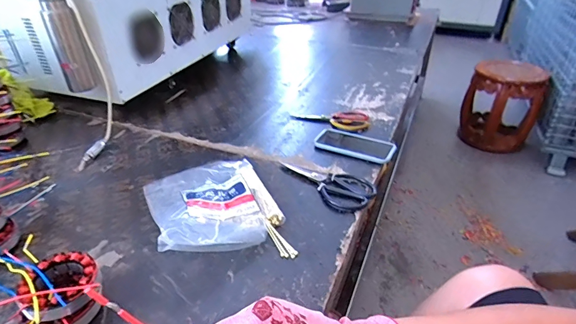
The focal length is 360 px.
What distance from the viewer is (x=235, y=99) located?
1039 mm

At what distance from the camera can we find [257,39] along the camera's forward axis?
159.3cm

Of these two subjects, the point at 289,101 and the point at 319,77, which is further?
the point at 319,77

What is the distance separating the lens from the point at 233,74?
1214 millimetres

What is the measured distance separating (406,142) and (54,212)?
1405mm

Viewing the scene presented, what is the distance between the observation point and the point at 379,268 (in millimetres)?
1191

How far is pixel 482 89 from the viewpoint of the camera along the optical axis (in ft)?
5.239

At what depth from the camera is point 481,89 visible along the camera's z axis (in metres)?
1.598

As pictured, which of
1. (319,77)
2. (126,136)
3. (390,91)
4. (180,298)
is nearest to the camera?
(180,298)

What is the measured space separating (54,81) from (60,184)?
379 millimetres

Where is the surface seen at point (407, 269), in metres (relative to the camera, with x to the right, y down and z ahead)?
(0.398, 0.360, 1.205)

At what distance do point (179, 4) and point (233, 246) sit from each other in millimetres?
796

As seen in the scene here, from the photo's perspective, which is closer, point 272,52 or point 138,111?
point 138,111

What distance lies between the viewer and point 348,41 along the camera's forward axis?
150.5 cm

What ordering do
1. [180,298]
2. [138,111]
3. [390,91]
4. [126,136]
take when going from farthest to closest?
[390,91], [138,111], [126,136], [180,298]

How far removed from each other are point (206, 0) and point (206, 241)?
901 millimetres

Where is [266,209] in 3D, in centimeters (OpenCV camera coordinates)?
(-3.7, 8.0, 61.2)

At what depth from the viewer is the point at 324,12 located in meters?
1.945

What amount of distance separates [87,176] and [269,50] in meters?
1.099

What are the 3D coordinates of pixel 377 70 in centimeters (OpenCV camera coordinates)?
(29.7, -30.5, 120.2)

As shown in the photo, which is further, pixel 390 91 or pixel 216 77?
pixel 216 77

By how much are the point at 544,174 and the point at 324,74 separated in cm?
113.6

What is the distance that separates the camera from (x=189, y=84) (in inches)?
43.48
